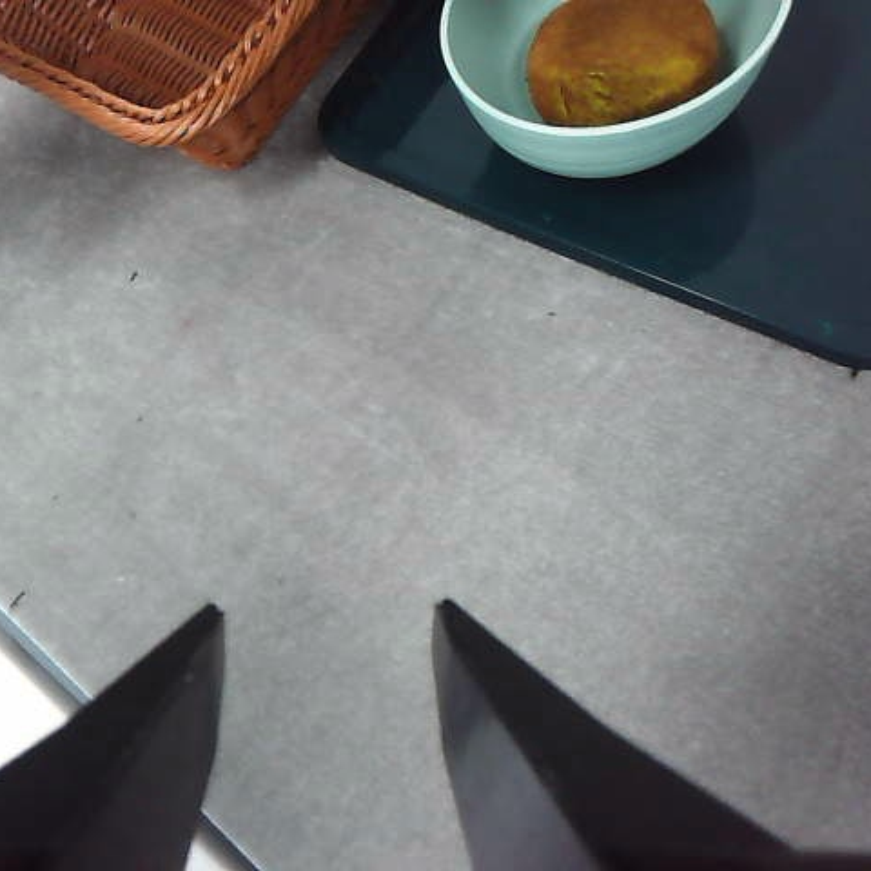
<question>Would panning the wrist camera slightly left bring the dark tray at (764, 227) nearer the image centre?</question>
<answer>No</answer>
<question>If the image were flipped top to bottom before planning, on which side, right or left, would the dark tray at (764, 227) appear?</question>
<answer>Right</answer>
